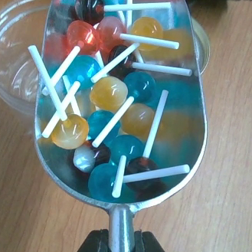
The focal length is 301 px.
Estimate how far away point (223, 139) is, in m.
0.24
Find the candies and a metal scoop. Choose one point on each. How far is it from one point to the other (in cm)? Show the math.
Candies: pixel (109, 95), depth ≈ 11.5 cm
Metal scoop: pixel (184, 142), depth ≈ 10.7 cm
Difference in the image plane ≈ 3.3 cm
Depth difference = 11.5 - 10.7 = 0.8 cm
Distance = √(difference in the image plane² + depth difference²) = √(3.3² + 0.8²) = 3.4 cm
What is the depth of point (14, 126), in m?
0.23
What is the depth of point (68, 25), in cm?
12.7
